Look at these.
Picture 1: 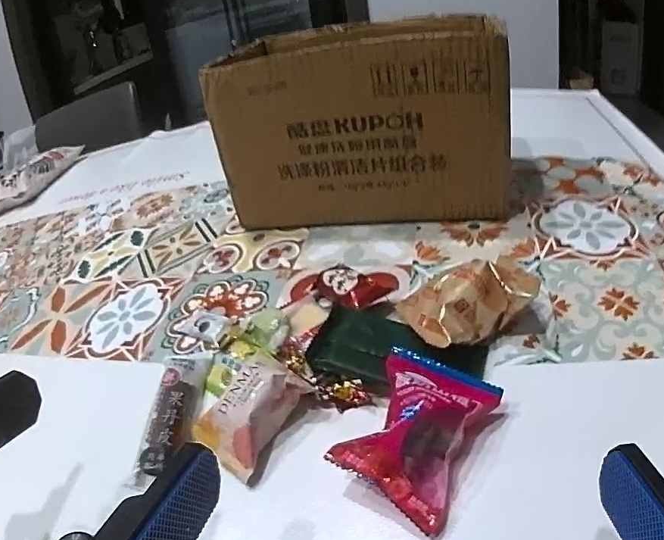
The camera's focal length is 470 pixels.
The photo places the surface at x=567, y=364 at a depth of 9.1 in.
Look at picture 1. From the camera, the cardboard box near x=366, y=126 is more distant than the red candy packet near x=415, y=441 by 5.9 in.
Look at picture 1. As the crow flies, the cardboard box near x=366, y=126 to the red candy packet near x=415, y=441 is 9.2 in.
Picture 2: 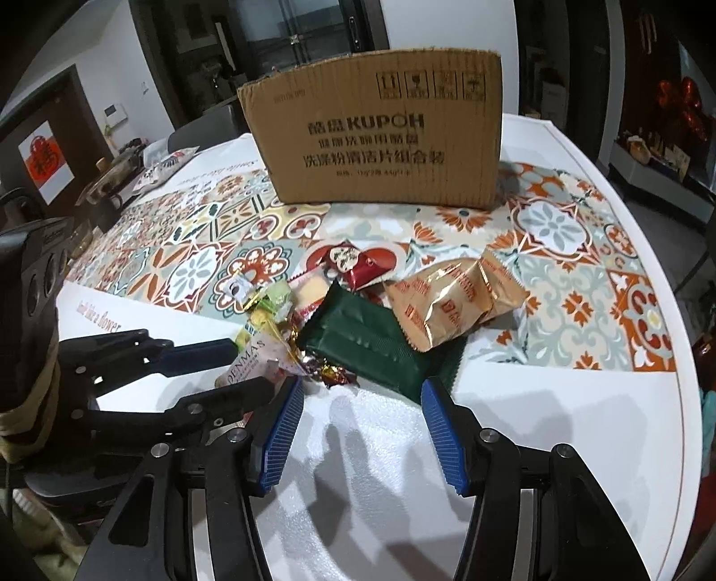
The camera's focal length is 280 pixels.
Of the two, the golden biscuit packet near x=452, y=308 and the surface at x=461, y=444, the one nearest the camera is the surface at x=461, y=444.
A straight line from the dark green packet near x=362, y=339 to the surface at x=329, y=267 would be 3.6 in long.
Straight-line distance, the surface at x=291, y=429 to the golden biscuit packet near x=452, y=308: 4.0 in.
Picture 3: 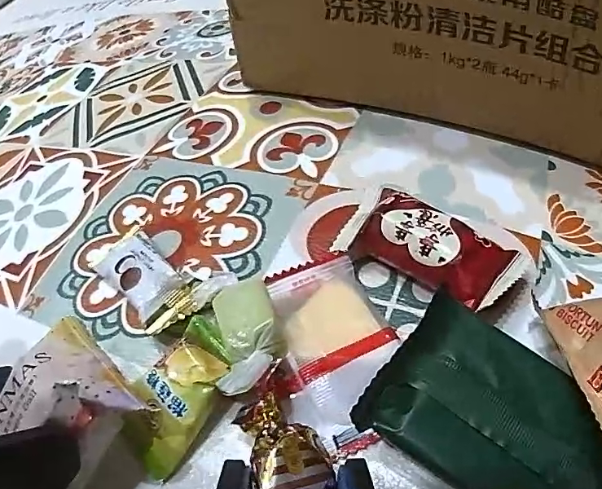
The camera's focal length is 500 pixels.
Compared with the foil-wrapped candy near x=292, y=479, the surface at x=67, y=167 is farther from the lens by 5.4 in.
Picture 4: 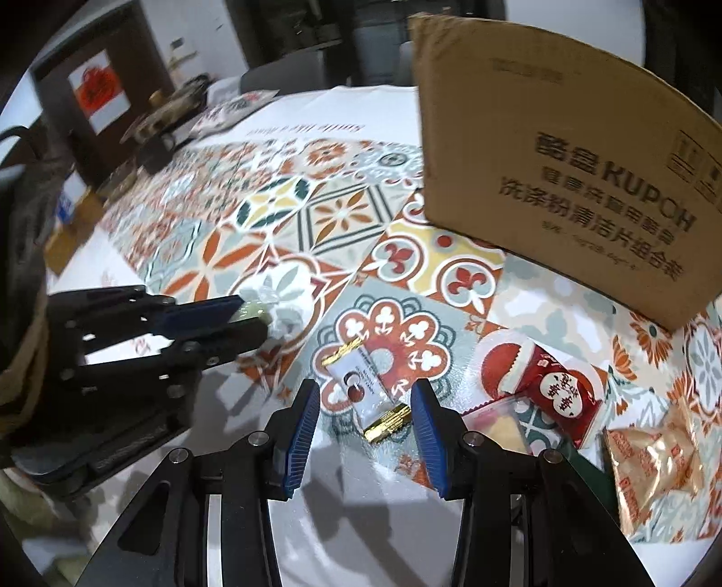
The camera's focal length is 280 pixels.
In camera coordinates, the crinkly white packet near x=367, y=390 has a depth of 5.4 in.
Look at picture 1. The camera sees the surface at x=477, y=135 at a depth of 12.5 in.
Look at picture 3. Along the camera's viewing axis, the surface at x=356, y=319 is 5.9 in out.
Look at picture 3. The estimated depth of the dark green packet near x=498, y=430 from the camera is 4.6 in.
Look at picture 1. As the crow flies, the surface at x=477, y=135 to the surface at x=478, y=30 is 6.1 in.
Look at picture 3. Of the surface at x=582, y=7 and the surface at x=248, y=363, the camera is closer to the surface at x=248, y=363.
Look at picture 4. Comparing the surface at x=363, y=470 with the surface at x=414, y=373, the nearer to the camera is the surface at x=363, y=470.
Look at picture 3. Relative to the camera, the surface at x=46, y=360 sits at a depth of 4.7 in.
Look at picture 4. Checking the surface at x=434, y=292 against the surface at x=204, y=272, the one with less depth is the surface at x=434, y=292.
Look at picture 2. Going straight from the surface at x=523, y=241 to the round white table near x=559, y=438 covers 6.4 in.
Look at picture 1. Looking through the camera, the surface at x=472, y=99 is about 11.9 in away.
